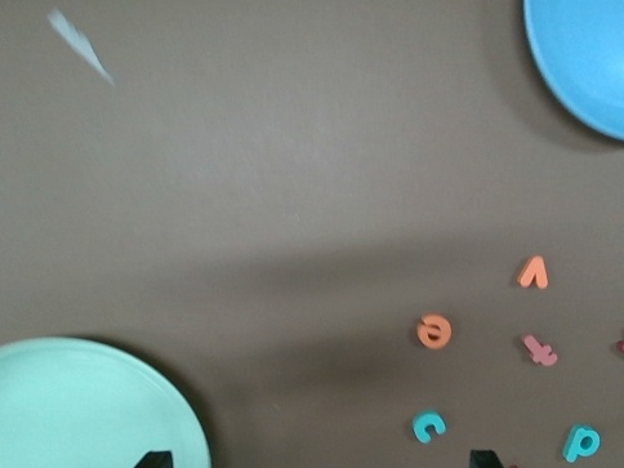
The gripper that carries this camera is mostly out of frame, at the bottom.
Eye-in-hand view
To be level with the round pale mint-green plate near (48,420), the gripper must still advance 0.20 m.
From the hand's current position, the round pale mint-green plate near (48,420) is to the left.
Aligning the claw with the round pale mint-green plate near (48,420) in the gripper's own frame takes 0.22 m left and 0.07 m down.
